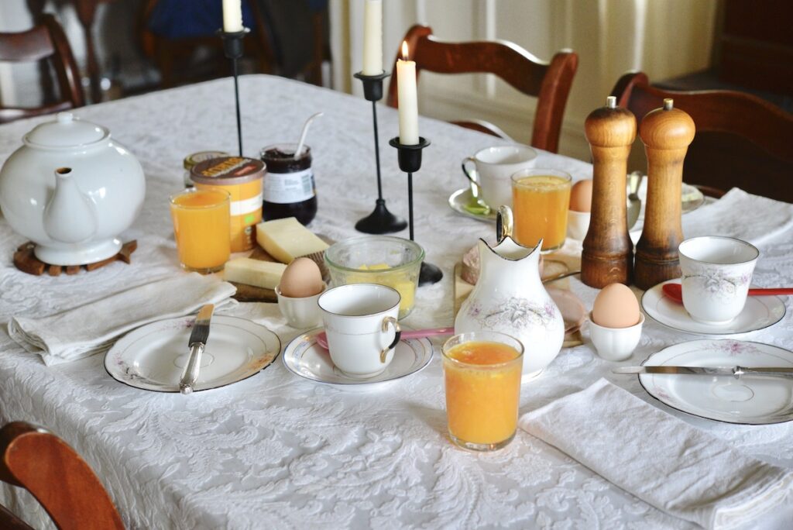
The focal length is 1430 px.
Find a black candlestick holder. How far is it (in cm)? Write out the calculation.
Location: (381, 210)
Edges: (371, 75), (382, 232)
Size in pixels = sqrt((382 - 371)^2 + (232 - 75)^2) = 157 px
True size: about 19.4 cm
Depth = focal length * true size / size in pixels = 1430 * 19.4 / 157 = 176.7 cm
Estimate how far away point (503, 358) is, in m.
1.28
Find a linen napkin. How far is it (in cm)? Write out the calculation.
Location: (116, 317)
Edges: (19, 343), (230, 283)
Size in pixels = sqrt((230 - 19)^2 + (343 - 283)^2) = 219 px
True size: about 23.2 cm
Depth = focal length * true size / size in pixels = 1430 * 23.2 / 219 = 151.5 cm
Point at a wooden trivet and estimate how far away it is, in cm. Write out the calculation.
Location: (40, 266)
Edges: (13, 263), (129, 257)
Size in pixels = sqrt((129 - 13)^2 + (263 - 257)^2) = 116 px
True size: about 13.6 cm
Depth = focal length * true size / size in pixels = 1430 * 13.6 / 116 = 167.7 cm
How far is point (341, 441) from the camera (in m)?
1.30
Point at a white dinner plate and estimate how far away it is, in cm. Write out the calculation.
Location: (171, 353)
Edges: (104, 363), (279, 345)
Size in pixels = sqrt((279 - 104)^2 + (363 - 345)^2) = 176 px
True size: about 17.7 cm
Depth = focal length * true size / size in pixels = 1430 * 17.7 / 176 = 143.8 cm
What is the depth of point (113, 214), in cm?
163.9
